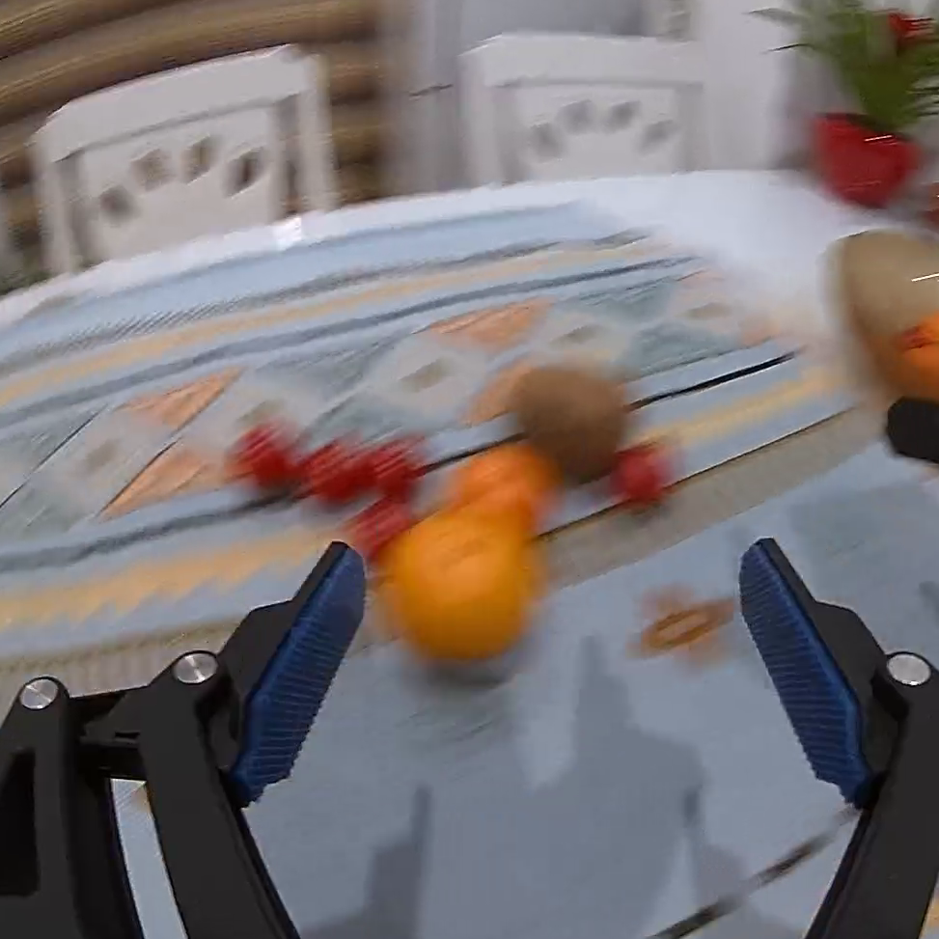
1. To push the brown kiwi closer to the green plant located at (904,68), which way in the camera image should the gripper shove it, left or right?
Right.
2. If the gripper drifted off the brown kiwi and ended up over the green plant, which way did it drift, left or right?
Right.
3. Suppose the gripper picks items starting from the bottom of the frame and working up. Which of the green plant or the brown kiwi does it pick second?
The green plant.
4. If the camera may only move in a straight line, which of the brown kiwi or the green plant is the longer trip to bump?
The green plant.
